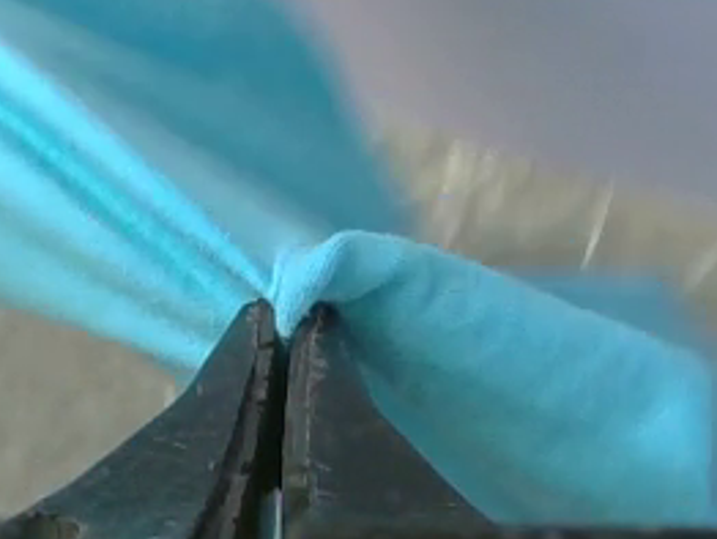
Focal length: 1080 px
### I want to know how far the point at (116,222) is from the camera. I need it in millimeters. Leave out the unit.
164

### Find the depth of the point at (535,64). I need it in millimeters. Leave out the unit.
690

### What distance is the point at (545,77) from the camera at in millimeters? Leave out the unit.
698

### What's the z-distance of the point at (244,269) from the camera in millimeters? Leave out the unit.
152

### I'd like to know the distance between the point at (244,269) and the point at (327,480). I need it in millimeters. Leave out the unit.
70

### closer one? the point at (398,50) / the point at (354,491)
point at (354,491)

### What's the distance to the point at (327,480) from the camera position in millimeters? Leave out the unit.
86

